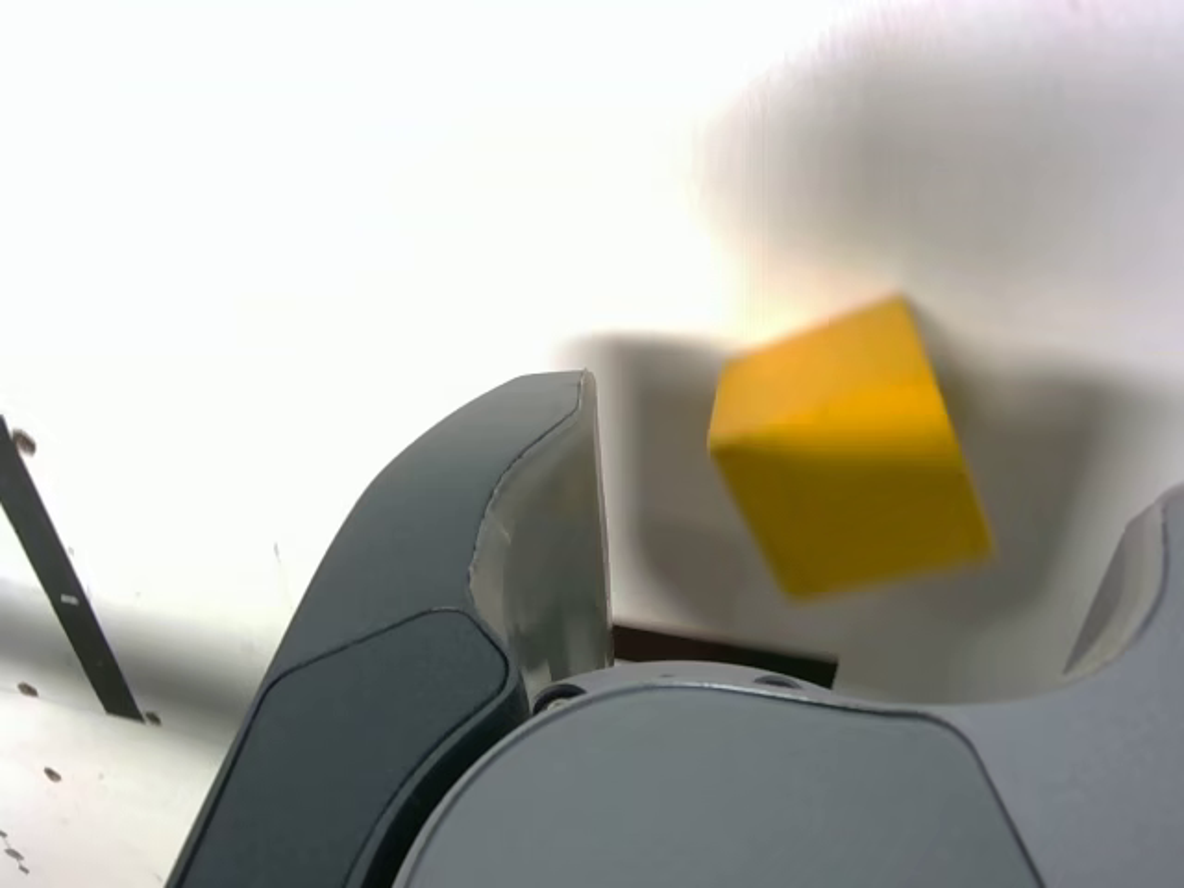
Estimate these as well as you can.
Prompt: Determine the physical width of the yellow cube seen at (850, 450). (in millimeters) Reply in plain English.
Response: The estimated width of the yellow cube seen at (850, 450) is 40 mm.

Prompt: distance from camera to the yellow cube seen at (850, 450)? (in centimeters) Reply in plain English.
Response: In this image, the depth of the yellow cube seen at (850, 450) is roughly 12.9 cm.

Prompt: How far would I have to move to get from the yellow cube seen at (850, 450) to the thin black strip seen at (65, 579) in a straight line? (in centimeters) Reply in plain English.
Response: Measured point to point, the yellow cube seen at (850, 450) and the thin black strip seen at (65, 579) are 28.6 cm apart.

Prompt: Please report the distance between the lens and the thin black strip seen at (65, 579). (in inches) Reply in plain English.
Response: The thin black strip seen at (65, 579) is at a depth of 10.6 in.

